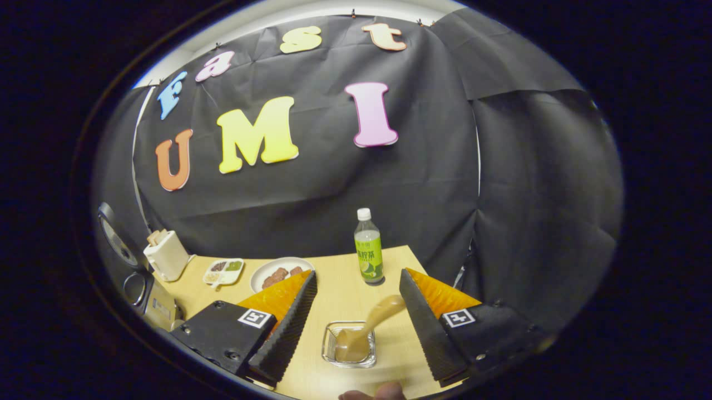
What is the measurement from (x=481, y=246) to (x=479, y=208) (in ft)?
0.731

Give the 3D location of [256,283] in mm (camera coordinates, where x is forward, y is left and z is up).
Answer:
(422, 297, -269)

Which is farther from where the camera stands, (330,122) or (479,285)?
(479,285)

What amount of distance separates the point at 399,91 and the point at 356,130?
280 mm

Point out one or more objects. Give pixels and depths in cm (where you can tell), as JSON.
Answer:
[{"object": "small clear square glass dish", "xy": [349, 345]}, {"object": "small white sectioned dish", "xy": [223, 270], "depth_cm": 46.0}, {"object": "green-labelled clear plastic bottle", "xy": [369, 250]}, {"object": "pale wooden table", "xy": [339, 294], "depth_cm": 40.2}, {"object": "cream boxy chopstick holder", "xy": [166, 254]}]

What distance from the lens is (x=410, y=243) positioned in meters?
0.766

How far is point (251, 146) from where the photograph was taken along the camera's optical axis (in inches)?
23.45

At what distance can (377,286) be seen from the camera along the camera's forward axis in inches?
16.59

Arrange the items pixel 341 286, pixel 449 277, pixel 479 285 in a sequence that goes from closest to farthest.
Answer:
pixel 341 286
pixel 479 285
pixel 449 277

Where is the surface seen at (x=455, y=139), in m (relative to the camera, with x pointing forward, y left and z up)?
(0.641, -0.430, 0.317)

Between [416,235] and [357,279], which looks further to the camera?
[416,235]

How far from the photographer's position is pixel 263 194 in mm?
648

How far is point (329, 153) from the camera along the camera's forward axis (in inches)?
25.55

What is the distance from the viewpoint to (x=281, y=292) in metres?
0.096

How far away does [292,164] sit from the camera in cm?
64.2

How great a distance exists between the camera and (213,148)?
1.800 ft

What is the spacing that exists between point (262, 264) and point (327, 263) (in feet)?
0.788

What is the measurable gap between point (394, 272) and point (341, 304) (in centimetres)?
18.3
